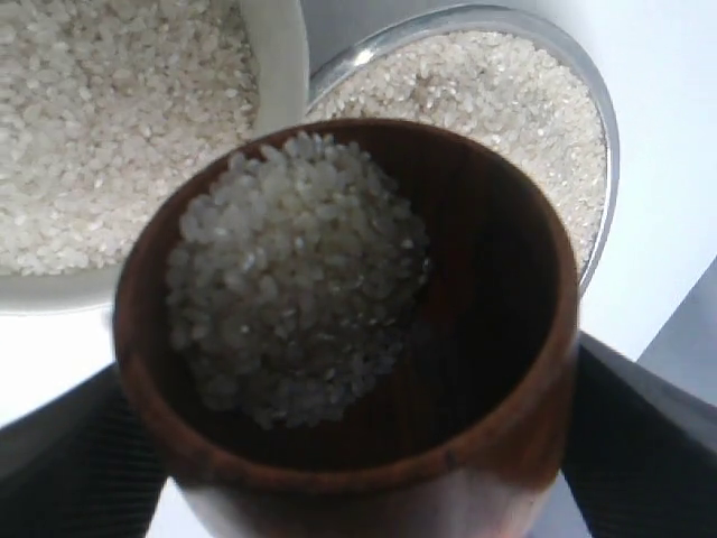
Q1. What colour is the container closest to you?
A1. It is a dark reddish brown.

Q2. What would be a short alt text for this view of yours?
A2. Rice grains in three containers

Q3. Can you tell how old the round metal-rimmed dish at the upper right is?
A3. No, I can't tell its age from a photo.

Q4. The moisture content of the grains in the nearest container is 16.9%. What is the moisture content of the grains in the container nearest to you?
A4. 16.9%

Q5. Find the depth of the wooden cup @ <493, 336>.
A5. About 0.121 m.

